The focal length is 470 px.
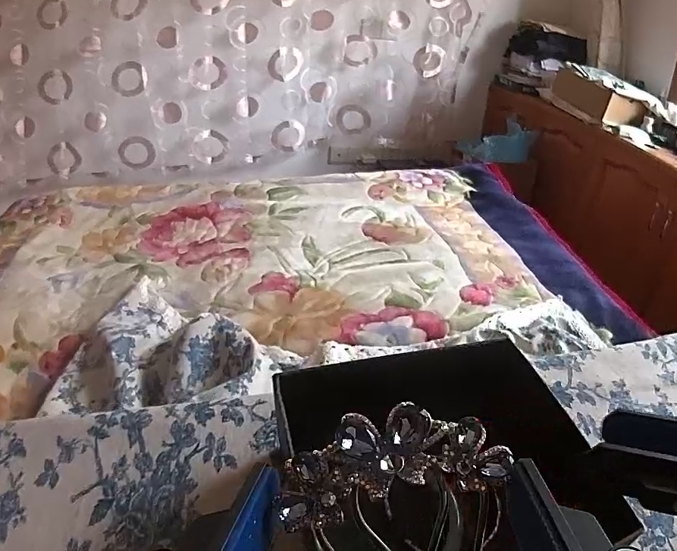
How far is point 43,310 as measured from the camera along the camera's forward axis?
2.512 ft

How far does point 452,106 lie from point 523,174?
0.51 meters

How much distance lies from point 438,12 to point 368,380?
2032 millimetres

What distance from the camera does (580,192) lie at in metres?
1.59

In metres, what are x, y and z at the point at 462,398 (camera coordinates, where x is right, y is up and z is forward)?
(0.066, -0.065, 0.237)

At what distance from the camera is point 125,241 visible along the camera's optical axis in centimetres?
102.8

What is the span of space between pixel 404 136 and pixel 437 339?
1542 mm

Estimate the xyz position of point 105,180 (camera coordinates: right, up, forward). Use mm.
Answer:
(-1020, 446, 1842)

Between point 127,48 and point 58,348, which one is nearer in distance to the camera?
point 58,348

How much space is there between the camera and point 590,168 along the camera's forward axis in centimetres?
152.5

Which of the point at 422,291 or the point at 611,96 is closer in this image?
the point at 422,291

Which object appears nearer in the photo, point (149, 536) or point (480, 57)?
point (149, 536)

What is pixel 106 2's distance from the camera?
145.8 centimetres

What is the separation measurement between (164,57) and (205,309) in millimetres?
1373

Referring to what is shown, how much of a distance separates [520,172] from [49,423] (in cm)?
187.5

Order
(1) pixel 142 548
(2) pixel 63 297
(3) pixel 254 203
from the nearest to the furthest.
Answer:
(1) pixel 142 548
(2) pixel 63 297
(3) pixel 254 203

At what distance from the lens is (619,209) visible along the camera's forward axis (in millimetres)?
1409

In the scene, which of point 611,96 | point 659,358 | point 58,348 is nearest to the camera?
point 659,358

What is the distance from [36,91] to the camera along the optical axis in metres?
1.54

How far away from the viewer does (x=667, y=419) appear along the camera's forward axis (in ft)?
0.45

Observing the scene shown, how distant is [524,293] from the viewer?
0.90 m

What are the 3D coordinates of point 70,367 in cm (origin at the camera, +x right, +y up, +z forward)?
(-41.0, -12.1, 61.5)

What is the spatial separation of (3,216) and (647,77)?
7.877 ft
